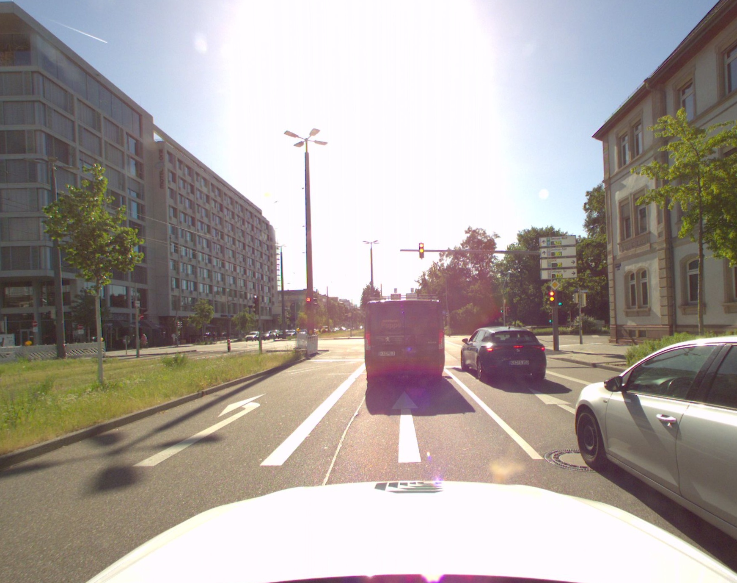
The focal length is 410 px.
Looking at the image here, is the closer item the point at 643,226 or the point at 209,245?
the point at 643,226

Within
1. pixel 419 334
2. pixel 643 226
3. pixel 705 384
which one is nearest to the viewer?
pixel 705 384

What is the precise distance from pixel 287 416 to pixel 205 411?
5.69 ft

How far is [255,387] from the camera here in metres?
10.5

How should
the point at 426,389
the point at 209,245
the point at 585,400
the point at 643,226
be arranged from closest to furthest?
the point at 585,400 < the point at 426,389 < the point at 643,226 < the point at 209,245

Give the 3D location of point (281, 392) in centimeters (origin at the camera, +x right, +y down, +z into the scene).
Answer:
(-199, 234, 957)

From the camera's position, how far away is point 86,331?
157 ft

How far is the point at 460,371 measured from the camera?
42.4 ft

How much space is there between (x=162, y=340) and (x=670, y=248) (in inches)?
2273

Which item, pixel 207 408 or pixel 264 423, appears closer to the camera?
pixel 264 423

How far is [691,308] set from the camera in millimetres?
16250

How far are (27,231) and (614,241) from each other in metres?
56.5

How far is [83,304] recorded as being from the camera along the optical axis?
47635mm

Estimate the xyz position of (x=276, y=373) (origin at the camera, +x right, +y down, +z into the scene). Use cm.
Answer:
(-303, 275, 1398)

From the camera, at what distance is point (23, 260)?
48040mm

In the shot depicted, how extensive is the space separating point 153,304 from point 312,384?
63.1 metres

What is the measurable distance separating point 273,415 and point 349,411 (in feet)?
4.32

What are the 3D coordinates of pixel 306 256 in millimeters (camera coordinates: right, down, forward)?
(-3366, -1866, 23918)

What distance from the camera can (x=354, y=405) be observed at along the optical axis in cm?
788

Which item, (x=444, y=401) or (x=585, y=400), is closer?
(x=585, y=400)

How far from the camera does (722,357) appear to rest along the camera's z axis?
260 centimetres

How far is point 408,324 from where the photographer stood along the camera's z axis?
10.3 metres

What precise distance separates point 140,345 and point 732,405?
185 feet
